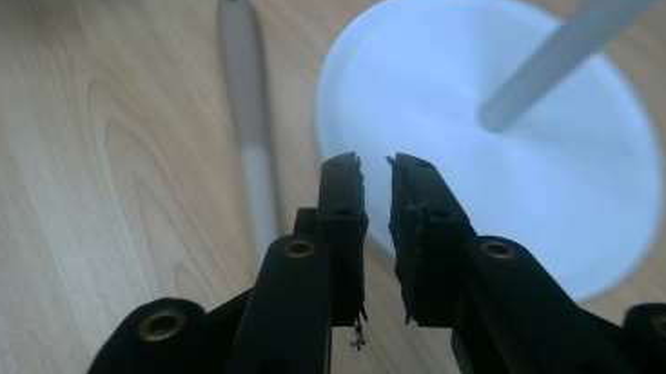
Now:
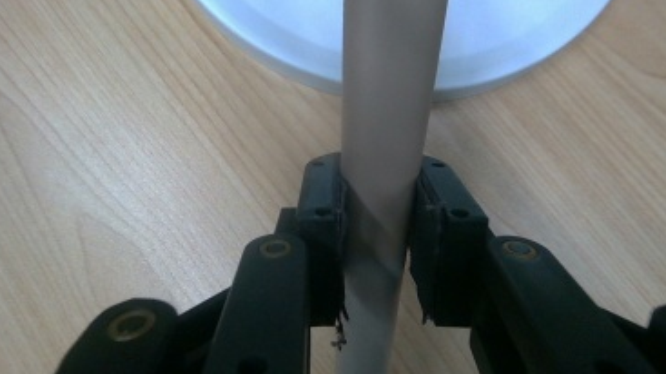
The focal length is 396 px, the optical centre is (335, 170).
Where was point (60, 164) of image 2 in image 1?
hidden
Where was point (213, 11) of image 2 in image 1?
hidden
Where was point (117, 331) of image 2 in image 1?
on the gripper
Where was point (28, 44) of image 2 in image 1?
[208, 226]
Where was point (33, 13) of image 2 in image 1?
[215, 201]
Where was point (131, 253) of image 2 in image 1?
out of view
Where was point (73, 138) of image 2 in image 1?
hidden
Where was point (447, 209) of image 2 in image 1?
on the gripper
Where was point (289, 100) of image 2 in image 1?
hidden
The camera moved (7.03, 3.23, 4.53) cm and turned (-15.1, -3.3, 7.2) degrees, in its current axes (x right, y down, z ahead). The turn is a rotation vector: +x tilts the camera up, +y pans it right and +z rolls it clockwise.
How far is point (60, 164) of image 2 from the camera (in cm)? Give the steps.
Match in image 1: hidden, so can't triangulate
Estimated depth ≈ 14.7 cm
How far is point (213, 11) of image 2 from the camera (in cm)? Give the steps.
Match in image 1: hidden, so can't triangulate
Estimated depth ≈ 14.8 cm
